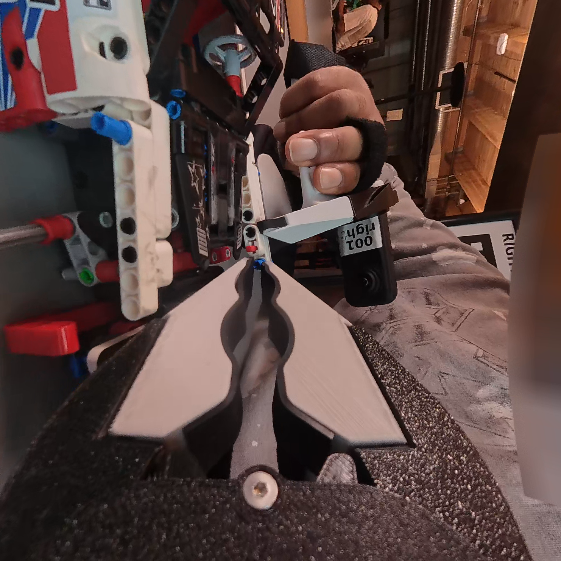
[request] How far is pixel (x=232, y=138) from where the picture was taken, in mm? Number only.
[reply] 129
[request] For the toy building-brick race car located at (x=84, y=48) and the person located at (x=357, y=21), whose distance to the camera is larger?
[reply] person
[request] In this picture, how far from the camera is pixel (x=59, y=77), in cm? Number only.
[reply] 7.4
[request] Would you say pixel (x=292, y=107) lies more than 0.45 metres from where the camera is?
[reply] no
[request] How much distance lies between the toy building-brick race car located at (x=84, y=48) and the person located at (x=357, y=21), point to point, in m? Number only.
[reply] 4.271
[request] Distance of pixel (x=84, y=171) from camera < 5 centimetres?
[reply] no
